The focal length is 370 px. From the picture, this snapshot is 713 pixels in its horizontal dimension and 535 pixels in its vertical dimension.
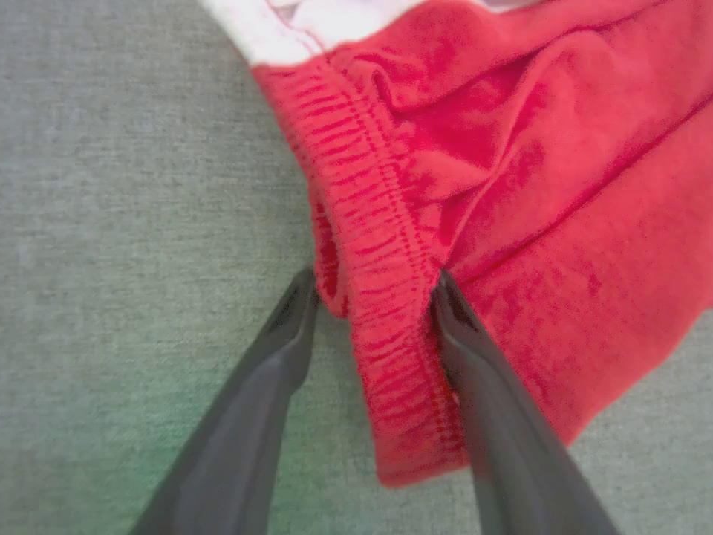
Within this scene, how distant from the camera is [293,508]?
9.8 cm

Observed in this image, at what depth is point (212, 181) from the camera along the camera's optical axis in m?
0.098

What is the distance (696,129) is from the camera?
0.119m

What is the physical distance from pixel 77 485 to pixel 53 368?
0.031 metres

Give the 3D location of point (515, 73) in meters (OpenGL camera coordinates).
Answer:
(0.048, 0.059, -0.107)

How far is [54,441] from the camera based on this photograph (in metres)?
0.092

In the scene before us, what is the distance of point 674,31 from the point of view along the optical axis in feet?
0.394

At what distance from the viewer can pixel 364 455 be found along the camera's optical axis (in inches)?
3.97

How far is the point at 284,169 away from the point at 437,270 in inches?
2.02

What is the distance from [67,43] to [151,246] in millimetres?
63

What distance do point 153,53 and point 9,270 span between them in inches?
2.74

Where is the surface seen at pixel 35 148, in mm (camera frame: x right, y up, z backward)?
(-86, 32, -94)

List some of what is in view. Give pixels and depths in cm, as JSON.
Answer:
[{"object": "waistband", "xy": [368, 223], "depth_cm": 9.2}]

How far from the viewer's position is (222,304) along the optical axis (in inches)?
3.82

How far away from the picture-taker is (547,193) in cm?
10.9
